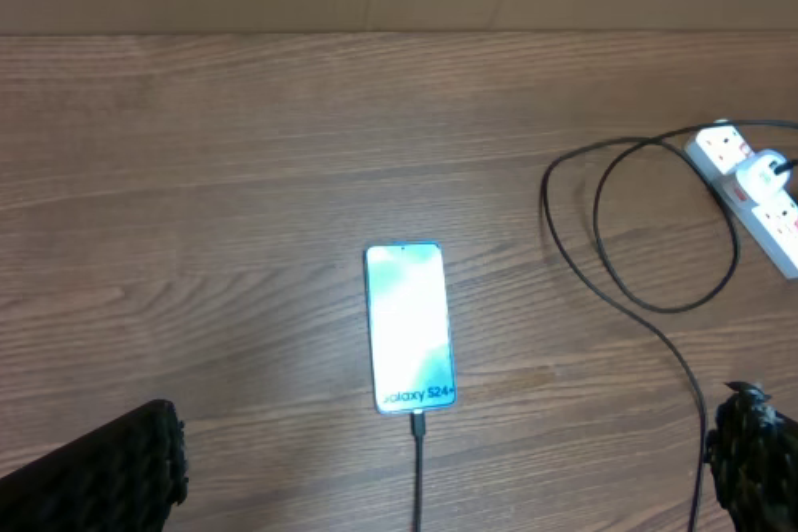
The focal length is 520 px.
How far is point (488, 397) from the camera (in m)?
0.504
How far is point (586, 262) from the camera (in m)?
0.562
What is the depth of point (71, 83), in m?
0.490
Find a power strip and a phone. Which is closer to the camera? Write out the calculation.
Power strip: at (739, 173), depth ≈ 57.3 cm
Phone: at (405, 273), depth ≈ 50.7 cm
Depths: 50.7 < 57.3
Closer: phone
